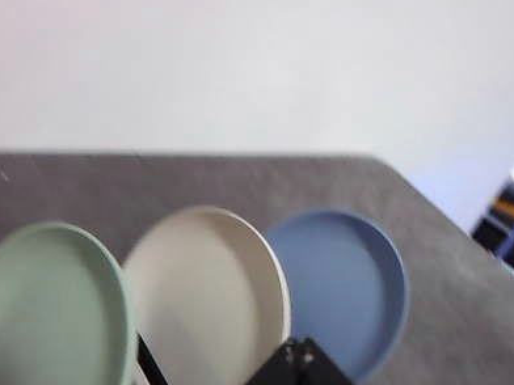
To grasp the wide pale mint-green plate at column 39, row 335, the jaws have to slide left.
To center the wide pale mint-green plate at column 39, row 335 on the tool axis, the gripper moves 18.9 centimeters left and 14.8 centimeters down.
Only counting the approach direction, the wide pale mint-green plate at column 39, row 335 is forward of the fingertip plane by 27.0 centimeters.
